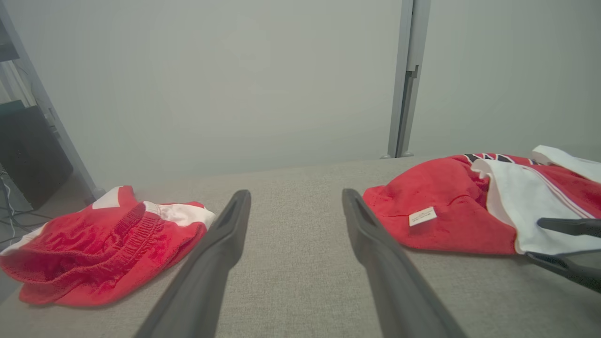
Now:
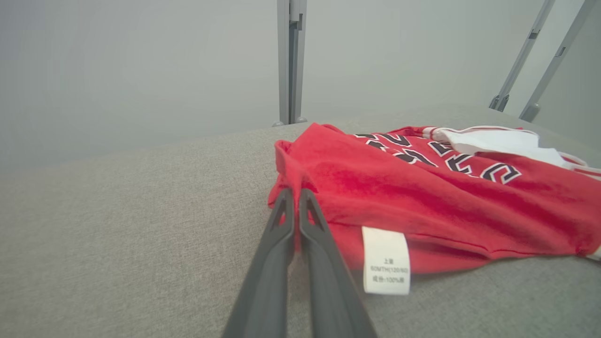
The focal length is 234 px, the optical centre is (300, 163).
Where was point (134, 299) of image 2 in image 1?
[327, 249]
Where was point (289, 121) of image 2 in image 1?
[396, 155]
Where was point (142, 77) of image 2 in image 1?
[289, 117]
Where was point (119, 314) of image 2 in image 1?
[321, 255]
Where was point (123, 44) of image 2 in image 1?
[281, 95]
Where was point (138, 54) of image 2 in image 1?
[290, 101]
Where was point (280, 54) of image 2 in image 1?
[394, 98]
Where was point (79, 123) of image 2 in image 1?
[244, 147]
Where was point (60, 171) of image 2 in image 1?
[252, 176]
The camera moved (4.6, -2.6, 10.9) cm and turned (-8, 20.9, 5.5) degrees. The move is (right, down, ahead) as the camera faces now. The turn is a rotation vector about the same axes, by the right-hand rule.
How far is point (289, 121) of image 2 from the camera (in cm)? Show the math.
In image 1: (396, 155)
Lens distortion: small
With the camera's turn undone = (396, 155) rotated by (8, -20.9, -5.5) degrees = (304, 119)
Shift in x = 304 - 289 = 15 px
Pixels from centre = 304 - 300 = 4 px
Depth = (focal length * move right - pixels from centre * move ahead) / shift = (234 * 4.6 - 4 * 10.9) / 15 = (1076.4 - 43.6) / 15 = 1032.8 / 15 = 68.9 cm
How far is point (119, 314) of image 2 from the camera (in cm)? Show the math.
In image 1: (321, 255)
Lens distortion: too large to triangulate
Depth by eye ≈ 12.9 cm
